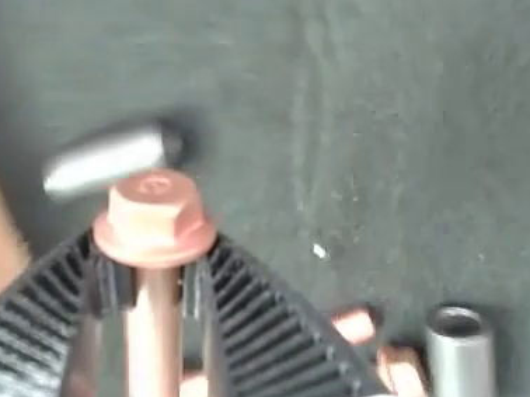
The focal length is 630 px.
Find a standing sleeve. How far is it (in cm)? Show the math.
Position in the image: (461, 371)
Opposite edges: (429, 374), (494, 371)
Size in the image = √((494 − 429)² + (374 − 371)²) = 65 px
True size ≈ 1.9 cm
Distance from the camera = focal length × true size ÷ size in the image = 630 × 1.9 ÷ 65 = 18.4 cm
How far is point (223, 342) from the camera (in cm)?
9.6
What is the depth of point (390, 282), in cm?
19.7
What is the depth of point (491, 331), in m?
0.191
